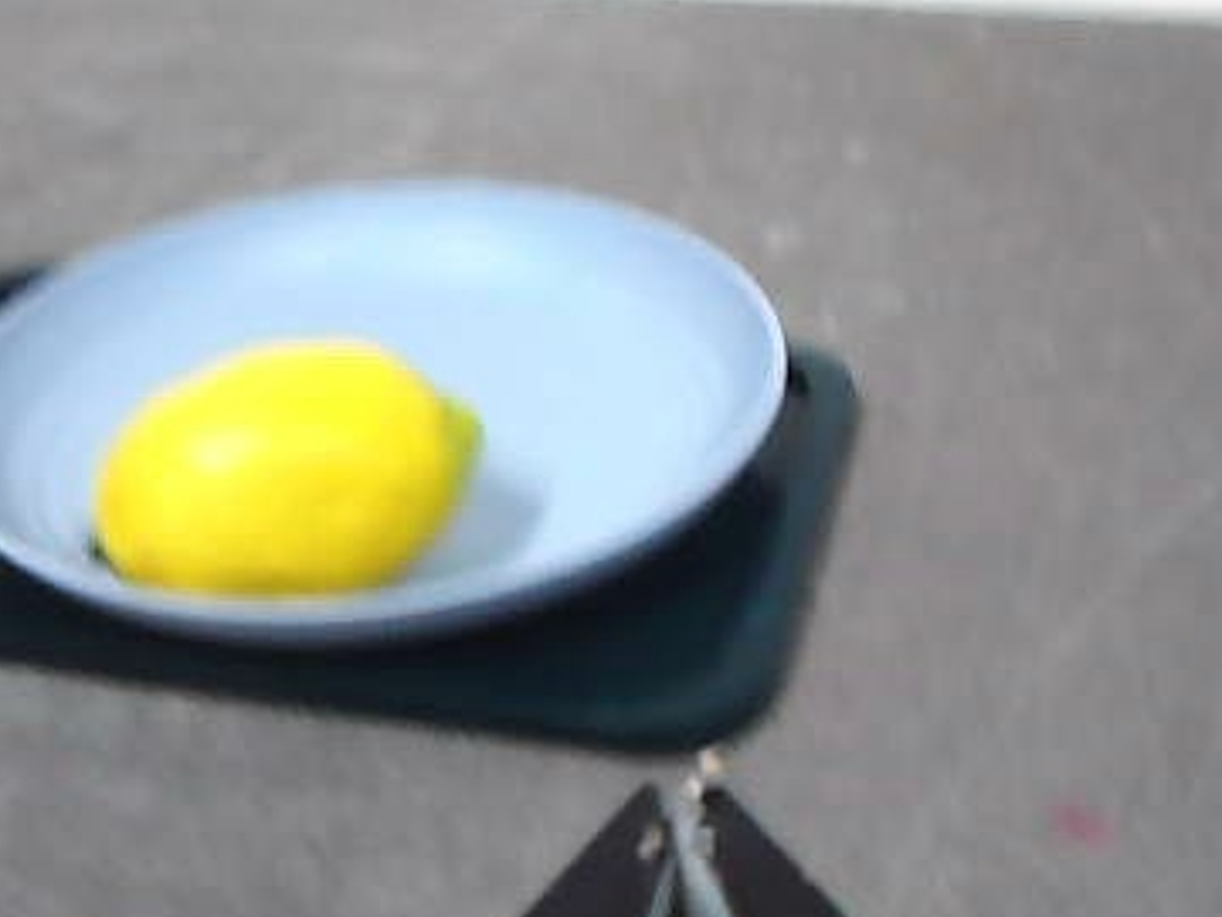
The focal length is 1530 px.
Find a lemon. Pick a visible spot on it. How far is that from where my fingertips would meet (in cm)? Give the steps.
Where the fingertips would meet: at (691, 896), depth ≈ 12.3 cm
Lemon: at (276, 466), depth ≈ 29.7 cm
Ahead = object depth − fingertip depth = 29.7 − 12.3 = 17.4 cm
Right of the fingertips ≈ -7.9 cm
Down from the fingertips ≈ -4.2 cm
Total distance = √(ahead² + right² + down²) = √(17.4² + (-7.9)² + (-4.2)²) = 19.6 cm
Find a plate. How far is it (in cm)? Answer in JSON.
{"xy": [585, 351], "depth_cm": 40.7}
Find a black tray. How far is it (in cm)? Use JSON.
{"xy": [656, 636], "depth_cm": 32.5}
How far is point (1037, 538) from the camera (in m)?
0.361
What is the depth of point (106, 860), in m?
0.280
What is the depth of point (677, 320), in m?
0.404
